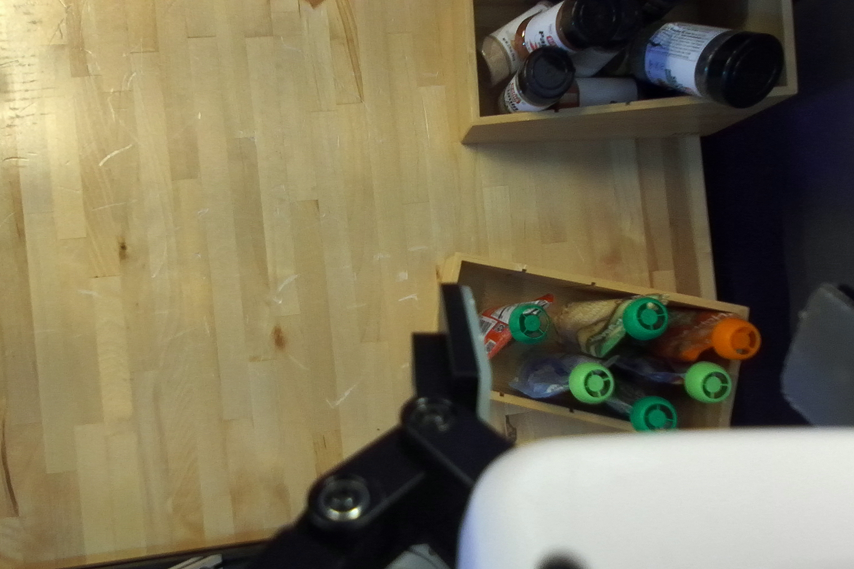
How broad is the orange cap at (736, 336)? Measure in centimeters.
3.6 cm.
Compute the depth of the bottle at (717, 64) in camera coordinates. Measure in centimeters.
45.4 cm.
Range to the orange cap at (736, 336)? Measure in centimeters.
45.0 cm.
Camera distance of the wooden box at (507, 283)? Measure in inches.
23.8 in.
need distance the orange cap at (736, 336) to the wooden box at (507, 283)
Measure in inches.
8.5 in.
